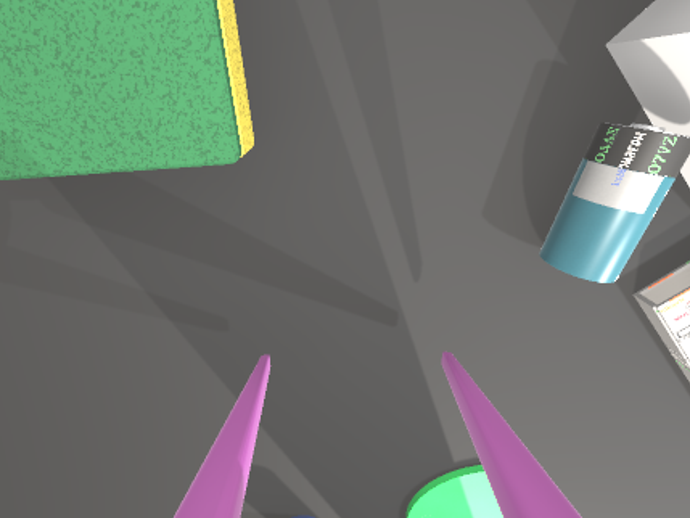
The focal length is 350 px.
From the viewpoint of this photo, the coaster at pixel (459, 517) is 0.227 metres away.
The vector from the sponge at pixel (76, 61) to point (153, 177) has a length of 0.046 metres.
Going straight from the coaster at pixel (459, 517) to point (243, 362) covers 0.173 metres.
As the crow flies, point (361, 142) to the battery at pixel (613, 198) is 0.084 metres.
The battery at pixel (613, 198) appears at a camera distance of 0.118 metres.
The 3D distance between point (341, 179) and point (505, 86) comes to 0.064 metres.
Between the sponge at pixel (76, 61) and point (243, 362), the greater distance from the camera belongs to point (243, 362).
